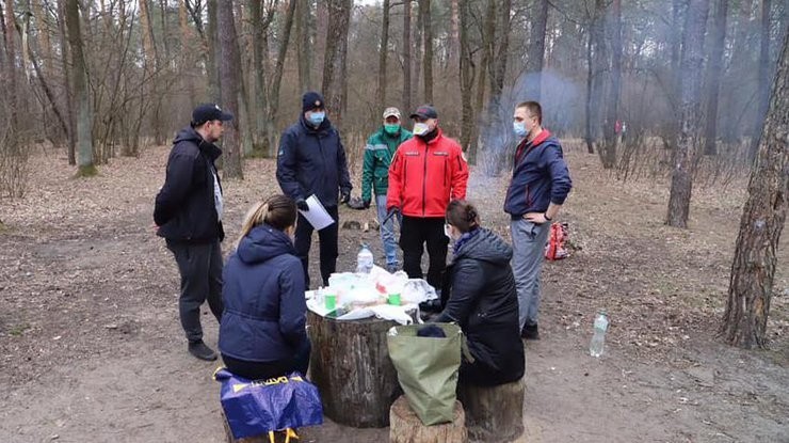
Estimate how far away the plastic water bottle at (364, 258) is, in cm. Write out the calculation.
Endpoints: (365, 244), (363, 273)
Physical size ≈ 23.4 cm
Size in pixels = √((365 - 363)² + (273 - 244)²) = 29 px
Focal length ≈ 570 px
Depth = focal length · physical size / size in pixels = 570 · 23.4 / 29 = 459.9 cm
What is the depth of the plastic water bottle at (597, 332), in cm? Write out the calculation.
Endpoints: (602, 312), (595, 357)
Physical size ≈ 36.0 cm
Size in pixels = √((602 - 595)² + (357 - 312)²) = 46 px
Depth = focal length · physical size / size in pixels = 570 · 36.0 / 46 = 446.1 cm
